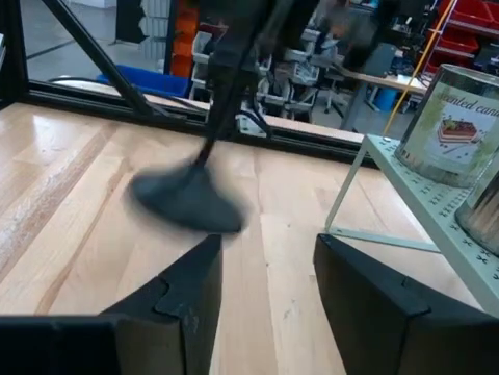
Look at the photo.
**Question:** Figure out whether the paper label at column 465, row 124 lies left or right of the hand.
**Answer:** right

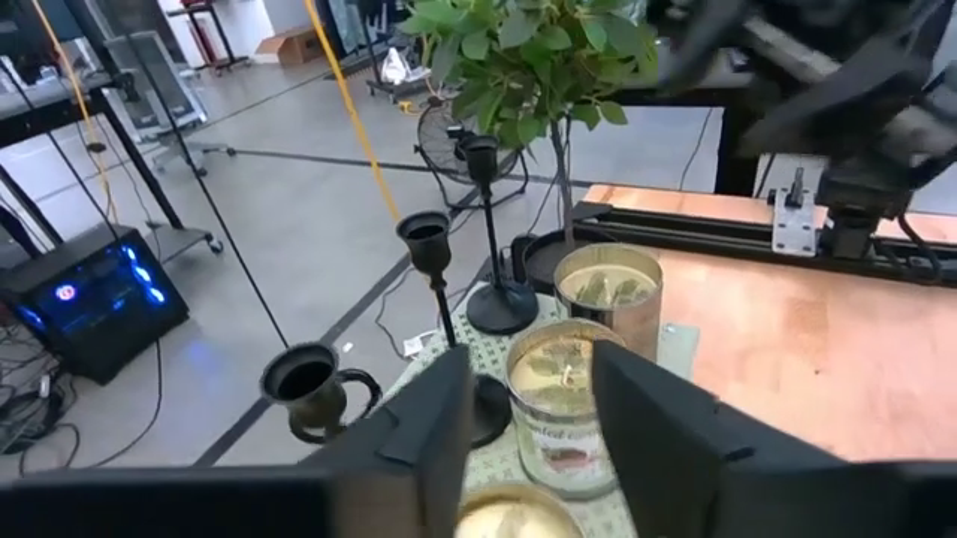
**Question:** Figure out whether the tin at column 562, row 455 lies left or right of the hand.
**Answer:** right

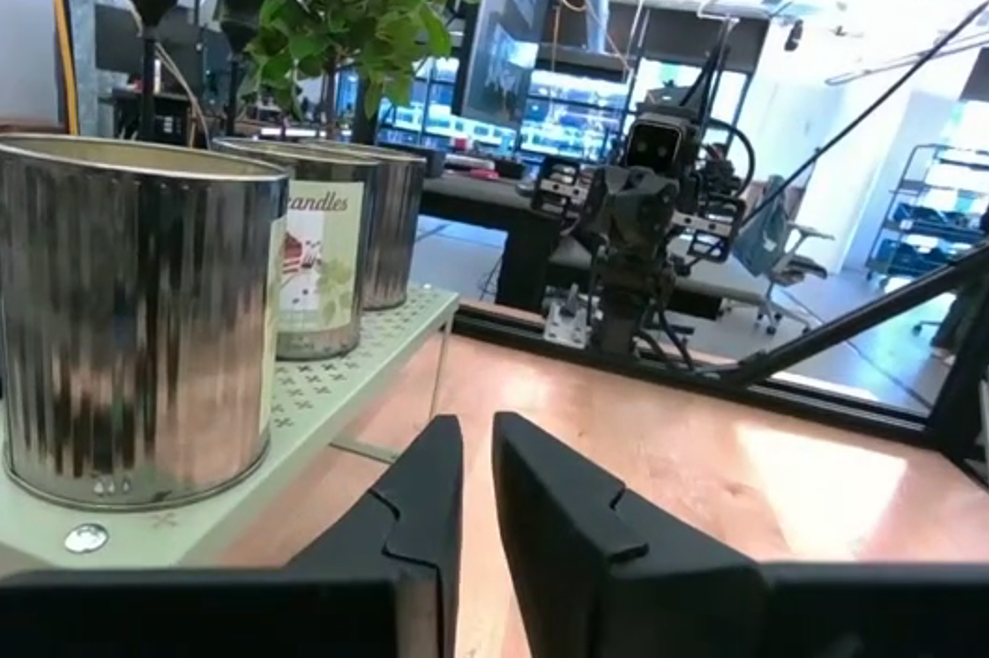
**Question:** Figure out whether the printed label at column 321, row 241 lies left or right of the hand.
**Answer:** left

